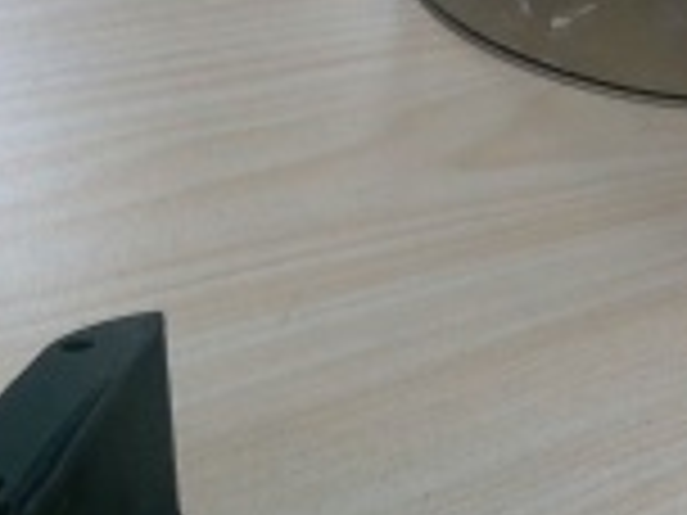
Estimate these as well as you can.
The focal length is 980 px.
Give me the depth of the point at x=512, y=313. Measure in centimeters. The camera is 19.2 cm from the point at x=512, y=313.
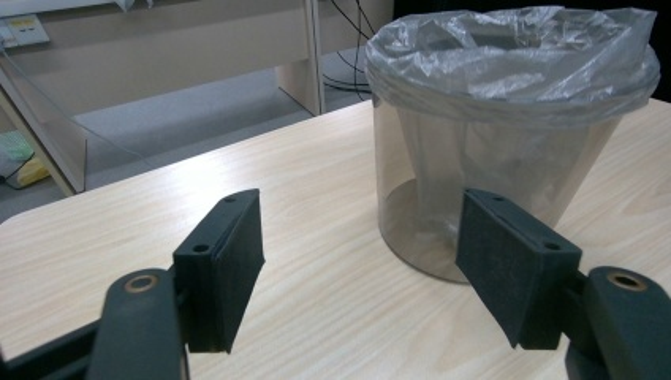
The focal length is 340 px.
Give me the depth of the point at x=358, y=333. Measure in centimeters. The camera is 24.5 cm from the point at x=358, y=333.
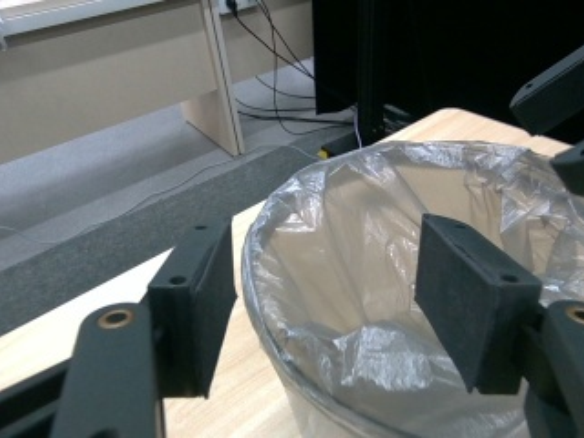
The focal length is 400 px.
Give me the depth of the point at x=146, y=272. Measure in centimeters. The camera is 39.9 cm from the point at x=146, y=272.
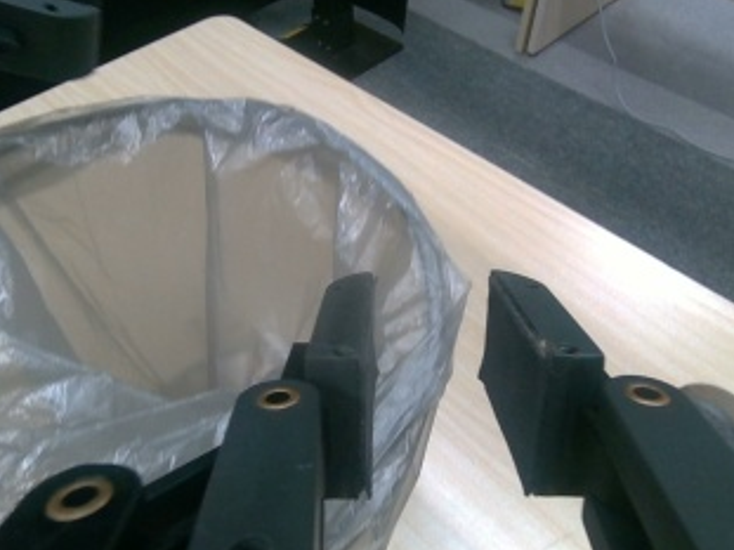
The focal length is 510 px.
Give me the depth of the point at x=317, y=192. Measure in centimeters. The camera is 15.9 cm from the point at x=317, y=192.
